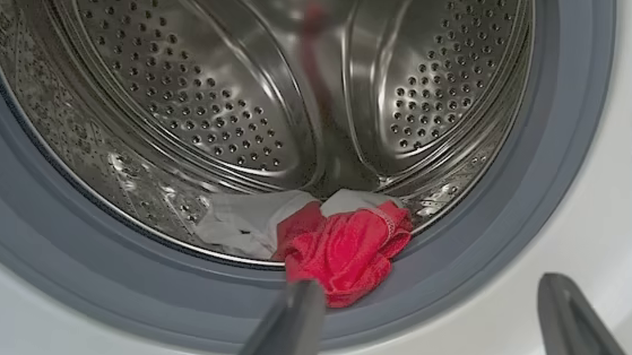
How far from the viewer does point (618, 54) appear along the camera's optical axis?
0.799ft

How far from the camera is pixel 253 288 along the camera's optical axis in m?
0.358

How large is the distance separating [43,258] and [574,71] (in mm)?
275

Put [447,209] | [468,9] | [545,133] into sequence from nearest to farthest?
[545,133] < [447,209] < [468,9]

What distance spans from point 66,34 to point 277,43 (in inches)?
7.86

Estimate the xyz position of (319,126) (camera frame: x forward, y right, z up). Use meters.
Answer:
(0.632, 0.006, 0.056)

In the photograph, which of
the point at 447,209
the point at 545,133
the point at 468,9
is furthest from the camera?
the point at 468,9

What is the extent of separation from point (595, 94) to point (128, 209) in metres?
0.294

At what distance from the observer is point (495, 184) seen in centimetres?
31.4

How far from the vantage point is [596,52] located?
0.241 metres

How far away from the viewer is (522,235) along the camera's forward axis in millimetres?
290

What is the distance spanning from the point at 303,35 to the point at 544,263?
0.382 metres

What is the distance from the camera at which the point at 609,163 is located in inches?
10.46

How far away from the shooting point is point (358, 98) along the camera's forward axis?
61.7cm

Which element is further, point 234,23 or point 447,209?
point 234,23

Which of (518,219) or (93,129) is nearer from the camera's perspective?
(518,219)

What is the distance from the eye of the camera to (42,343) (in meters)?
0.326

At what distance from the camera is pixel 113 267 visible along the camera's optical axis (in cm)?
32.6

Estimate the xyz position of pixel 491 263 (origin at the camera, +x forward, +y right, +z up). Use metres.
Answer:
(0.301, 0.098, -0.049)

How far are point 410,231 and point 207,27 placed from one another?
13.46 inches

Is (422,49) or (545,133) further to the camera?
(422,49)

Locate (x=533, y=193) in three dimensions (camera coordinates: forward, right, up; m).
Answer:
(0.278, 0.114, -0.008)
